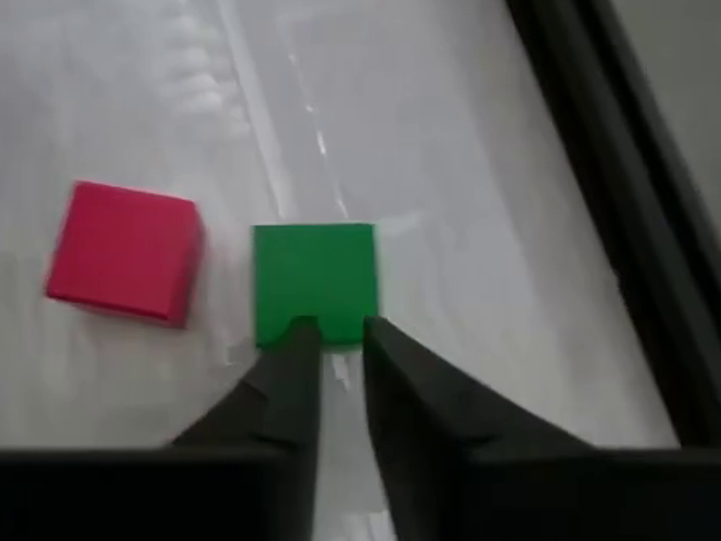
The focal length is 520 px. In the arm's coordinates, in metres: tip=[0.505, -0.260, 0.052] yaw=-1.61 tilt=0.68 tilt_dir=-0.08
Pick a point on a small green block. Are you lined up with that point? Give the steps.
Small green block: at (314, 271)
Going straight down, the gripper lands at: (316, 372)
Gap right in the picture: about -0.003 m
Gap up in the picture: about 0.022 m
Picture right, in the arm's axes = (cos(yaw), sin(yaw)) = (cos(-1.61), sin(-1.61)) = (-0.039, -0.999)
Picture up, in the arm's axes = (-sin(yaw), cos(yaw)) = (0.999, -0.039)
Move = gap right * picture right + gap up * picture up = -0.003 * (-0.039, -0.999) + 0.022 * (0.999, -0.039) = (0.022, 0.002) m
Goal = tip + move = (0.505, -0.260) + (0.022, 0.002) = (0.527, -0.258) m
Distance to move = sqrt(0.022^2 + 0.002^2) = 0.022 m
Lined up (within 0.02 m)? 0.022 >= 0.02, so no
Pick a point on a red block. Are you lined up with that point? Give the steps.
Red block: at (129, 250)
Going straight down, the gripper lands at: (316, 372)
Gap right in the picture: about -0.049 m
Gap up in the picture: about 0.026 m
Picture right, in the arm's axes = (cos(yaw), sin(yaw)) = (cos(-1.61), sin(-1.61)) = (-0.039, -0.999)
Picture up, in the arm's axes = (-sin(yaw), cos(yaw)) = (0.999, -0.039)
Move = gap right * picture right + gap up * picture up = -0.049 * (-0.039, -0.999) + 0.026 * (0.999, -0.039) = (0.028, 0.048) m
Goal = tip + move = (0.505, -0.260) + (0.028, 0.048) = (0.533, -0.212) m
Distance to move = sqrt(0.028^2 + 0.048^2) = 0.056 m
Lined up (within 0.02 m)? 0.056 >= 0.02, so no
